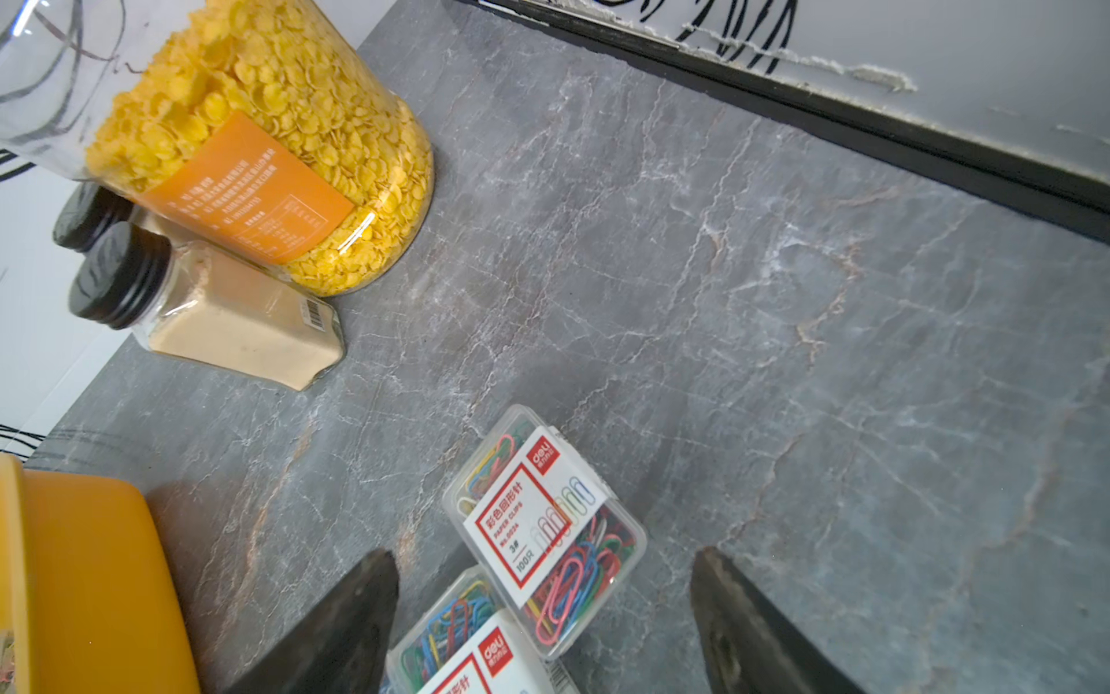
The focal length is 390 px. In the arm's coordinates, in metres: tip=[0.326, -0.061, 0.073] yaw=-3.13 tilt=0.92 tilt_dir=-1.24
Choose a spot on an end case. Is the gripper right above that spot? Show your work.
End case: pixel (543, 528)
Where the gripper would land: (594, 555)
Gap right in the image ≈ -0.017 m
Gap up in the image ≈ 0.007 m
Image right, in the arm's axes = (cos(yaw), sin(yaw)) = (cos(-3.13), sin(-3.13)) = (-1.000, -0.012)
Image up, in the arm's axes = (-sin(yaw), cos(yaw)) = (0.012, -1.000)
Move = gap right × image right + gap up × image up = -0.017 × (-1.000, -0.012) + 0.007 × (0.012, -1.000) = (0.017, -0.007) m
Target = tip + move = (0.326, -0.061) + (0.017, -0.007) = (0.343, -0.068) m
Distance to move = √(0.017² + (-0.007)²) = 0.018 m
Lined up (within 0.02 m)? 0.018 < 0.02, so yes
